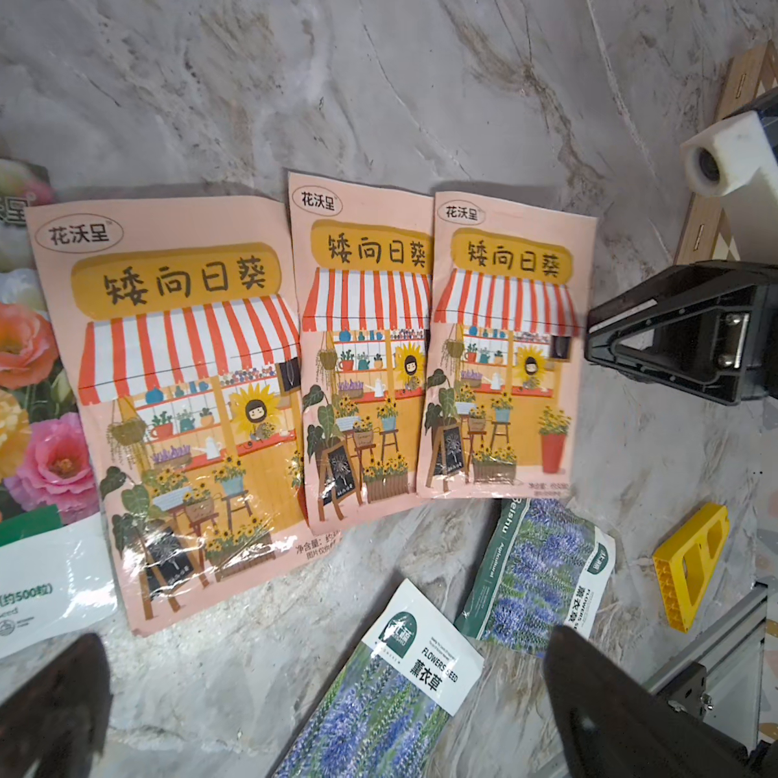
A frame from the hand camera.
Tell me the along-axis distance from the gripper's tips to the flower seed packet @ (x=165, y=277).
12.8 cm.
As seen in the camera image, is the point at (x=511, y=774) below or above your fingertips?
Below.
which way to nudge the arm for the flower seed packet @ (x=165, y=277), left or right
Left.
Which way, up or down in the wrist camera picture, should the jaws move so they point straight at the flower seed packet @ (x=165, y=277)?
Up.
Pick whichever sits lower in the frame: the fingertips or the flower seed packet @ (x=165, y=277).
The fingertips.
